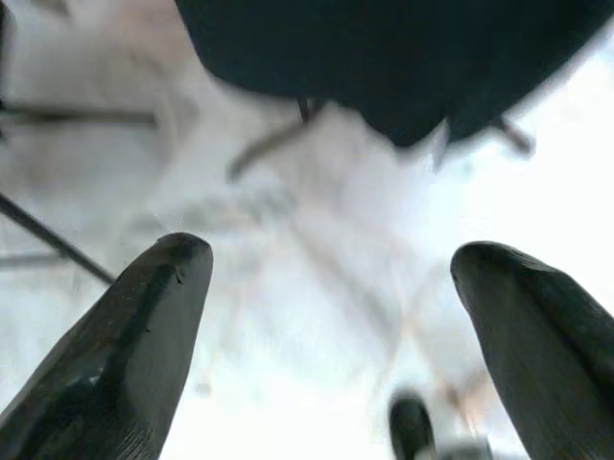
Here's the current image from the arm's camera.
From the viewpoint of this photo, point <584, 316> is 6.3 centimetres away.
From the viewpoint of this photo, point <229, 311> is 75.6 centimetres away.
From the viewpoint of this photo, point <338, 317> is 72.8 centimetres away.
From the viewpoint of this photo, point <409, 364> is 68.9 centimetres away.
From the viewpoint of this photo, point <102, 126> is 93.0 centimetres away.
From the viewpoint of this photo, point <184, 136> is 89.4 centimetres away.
